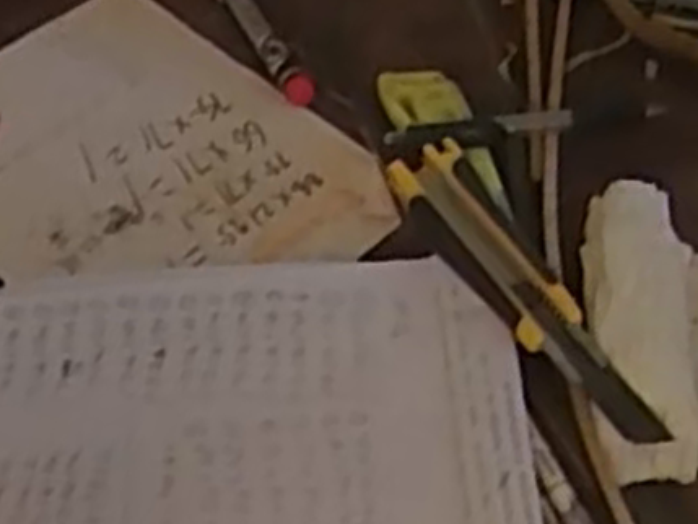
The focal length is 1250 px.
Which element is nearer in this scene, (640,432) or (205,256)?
(640,432)

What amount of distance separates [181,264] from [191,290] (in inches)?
0.82

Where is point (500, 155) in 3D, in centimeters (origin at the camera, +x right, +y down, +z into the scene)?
(7.6, -5.3, 61.9)

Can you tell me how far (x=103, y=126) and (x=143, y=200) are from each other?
62 millimetres

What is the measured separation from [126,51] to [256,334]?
8.74 inches

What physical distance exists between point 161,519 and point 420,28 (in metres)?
0.328

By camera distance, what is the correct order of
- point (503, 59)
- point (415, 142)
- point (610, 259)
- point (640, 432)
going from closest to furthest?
point (640, 432) < point (610, 259) < point (415, 142) < point (503, 59)

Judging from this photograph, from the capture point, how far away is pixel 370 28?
28.29 inches

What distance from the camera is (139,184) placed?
0.645m

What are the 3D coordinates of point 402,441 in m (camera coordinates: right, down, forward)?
(0.023, 0.075, 0.529)

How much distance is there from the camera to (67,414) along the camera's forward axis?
56.2 cm

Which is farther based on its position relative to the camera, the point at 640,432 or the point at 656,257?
the point at 656,257

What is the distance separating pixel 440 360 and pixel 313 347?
0.059m

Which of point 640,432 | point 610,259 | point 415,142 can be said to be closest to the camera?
point 640,432

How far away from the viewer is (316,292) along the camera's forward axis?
58.3cm

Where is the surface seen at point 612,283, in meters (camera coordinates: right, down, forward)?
(0.116, 0.010, 0.546)

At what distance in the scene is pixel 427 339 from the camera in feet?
1.851

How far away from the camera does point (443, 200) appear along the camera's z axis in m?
0.592

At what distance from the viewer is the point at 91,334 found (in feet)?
1.917

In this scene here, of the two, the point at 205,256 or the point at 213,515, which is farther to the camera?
the point at 205,256

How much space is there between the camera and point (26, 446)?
549 mm

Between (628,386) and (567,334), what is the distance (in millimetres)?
37

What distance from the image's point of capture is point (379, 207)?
2.048ft
